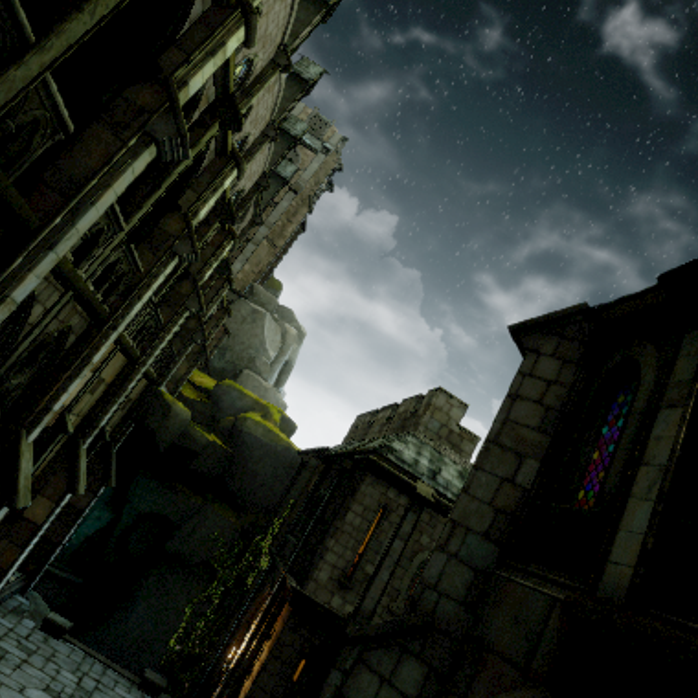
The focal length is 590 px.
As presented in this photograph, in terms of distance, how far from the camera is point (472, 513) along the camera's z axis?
7.33m

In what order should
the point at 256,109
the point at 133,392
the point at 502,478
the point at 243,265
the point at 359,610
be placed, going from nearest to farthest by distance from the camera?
the point at 502,478
the point at 359,610
the point at 133,392
the point at 256,109
the point at 243,265

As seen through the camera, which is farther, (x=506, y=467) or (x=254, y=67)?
(x=254, y=67)

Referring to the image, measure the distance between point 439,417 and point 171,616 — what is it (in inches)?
596

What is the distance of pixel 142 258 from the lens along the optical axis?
598 inches

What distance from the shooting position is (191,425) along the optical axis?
96.2 ft

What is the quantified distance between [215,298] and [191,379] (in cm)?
989

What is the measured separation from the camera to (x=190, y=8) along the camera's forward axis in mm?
9507

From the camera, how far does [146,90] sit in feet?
31.7

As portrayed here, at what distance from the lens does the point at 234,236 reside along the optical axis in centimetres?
2180

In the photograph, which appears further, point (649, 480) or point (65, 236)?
point (65, 236)

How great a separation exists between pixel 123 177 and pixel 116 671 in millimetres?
19544

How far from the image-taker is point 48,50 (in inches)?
266

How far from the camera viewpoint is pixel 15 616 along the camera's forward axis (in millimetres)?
22294

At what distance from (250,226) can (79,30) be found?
3445 cm

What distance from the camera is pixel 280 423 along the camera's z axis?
35.9m

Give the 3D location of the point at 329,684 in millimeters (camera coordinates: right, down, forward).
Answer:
(-445, 9092, 18111)

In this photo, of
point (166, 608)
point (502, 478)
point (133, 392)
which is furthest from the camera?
point (166, 608)

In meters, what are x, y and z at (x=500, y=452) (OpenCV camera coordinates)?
(1.92, 1.25, 7.54)

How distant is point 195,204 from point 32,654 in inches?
587

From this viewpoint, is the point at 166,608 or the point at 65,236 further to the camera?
the point at 166,608

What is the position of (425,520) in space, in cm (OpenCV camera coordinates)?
(250, 531, 1976)

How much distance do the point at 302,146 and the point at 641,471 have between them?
45110 mm
